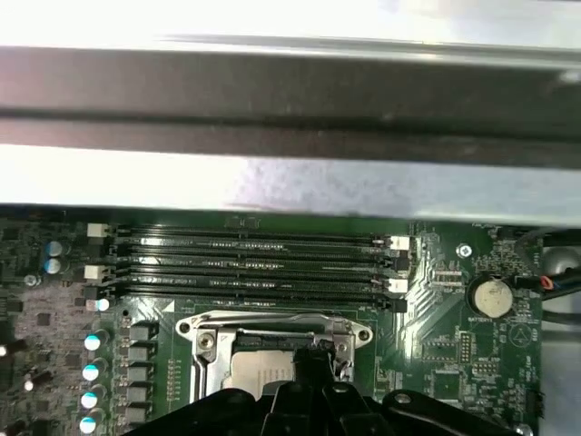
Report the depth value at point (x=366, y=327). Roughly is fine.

19 centimetres

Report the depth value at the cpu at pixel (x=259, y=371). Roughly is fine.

18 centimetres

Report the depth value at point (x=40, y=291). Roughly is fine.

19 centimetres

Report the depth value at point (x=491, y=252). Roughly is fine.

19 centimetres

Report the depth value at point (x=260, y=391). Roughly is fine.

18 centimetres

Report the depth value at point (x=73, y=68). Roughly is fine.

4 centimetres

